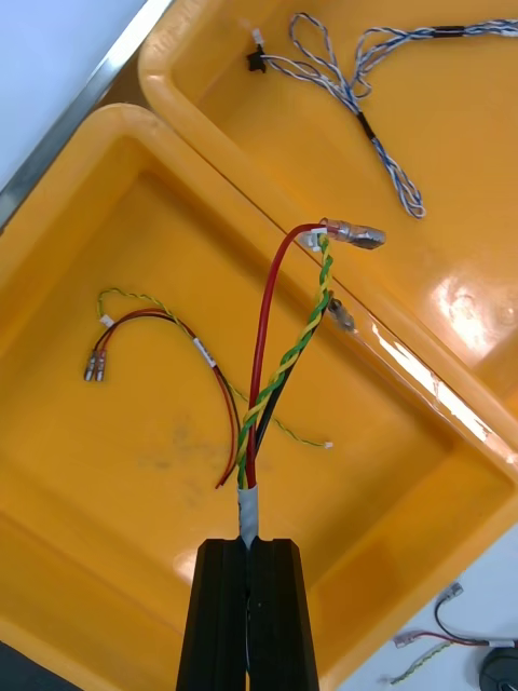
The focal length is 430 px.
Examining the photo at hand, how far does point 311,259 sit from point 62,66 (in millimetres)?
194

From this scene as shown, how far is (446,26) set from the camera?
10.23 inches

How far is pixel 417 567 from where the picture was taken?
28.6 centimetres

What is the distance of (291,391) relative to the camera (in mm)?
309

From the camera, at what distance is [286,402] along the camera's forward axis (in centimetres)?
31.0

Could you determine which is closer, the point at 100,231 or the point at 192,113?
the point at 192,113

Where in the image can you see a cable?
(282, 370)

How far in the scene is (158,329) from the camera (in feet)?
0.962

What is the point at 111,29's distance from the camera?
253 mm

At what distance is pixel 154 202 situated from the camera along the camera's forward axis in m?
0.276

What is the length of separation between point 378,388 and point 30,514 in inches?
10.90

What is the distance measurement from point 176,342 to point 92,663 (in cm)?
22.4

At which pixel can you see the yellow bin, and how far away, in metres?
[130, 518], 0.324 metres

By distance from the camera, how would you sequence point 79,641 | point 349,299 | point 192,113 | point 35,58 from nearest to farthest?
1. point 192,113
2. point 349,299
3. point 35,58
4. point 79,641

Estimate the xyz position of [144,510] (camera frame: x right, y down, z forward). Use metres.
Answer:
(-0.080, 0.126, 0.323)

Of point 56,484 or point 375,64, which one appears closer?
point 375,64

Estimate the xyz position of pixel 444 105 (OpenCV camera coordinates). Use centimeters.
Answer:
(12.5, -15.4, 27.1)

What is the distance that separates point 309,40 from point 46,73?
16.2 centimetres

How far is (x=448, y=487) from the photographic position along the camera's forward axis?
309 millimetres
